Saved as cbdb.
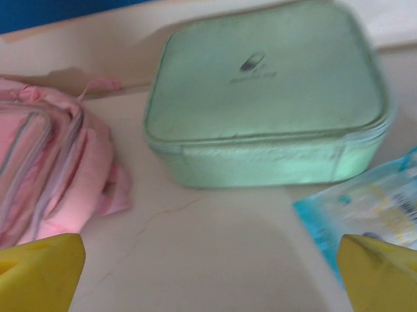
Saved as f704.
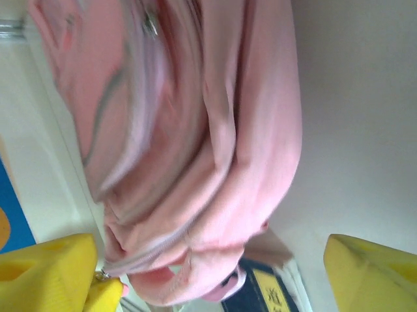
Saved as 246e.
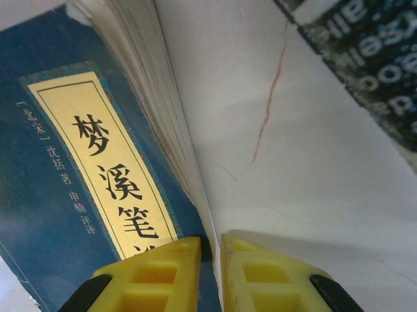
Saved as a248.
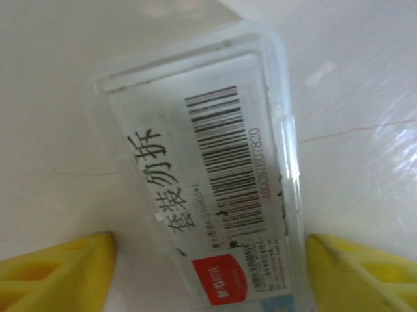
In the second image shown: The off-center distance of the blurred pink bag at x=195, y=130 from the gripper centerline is 0.9 cm to the left.
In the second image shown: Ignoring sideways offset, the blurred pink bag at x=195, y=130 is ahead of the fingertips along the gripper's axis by 7.3 cm.
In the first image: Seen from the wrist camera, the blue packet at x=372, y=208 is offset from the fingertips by 16.6 cm to the right.
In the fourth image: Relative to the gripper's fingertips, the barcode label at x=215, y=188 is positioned 0.1 cm to the right, 2.9 cm up and 0.4 cm back.
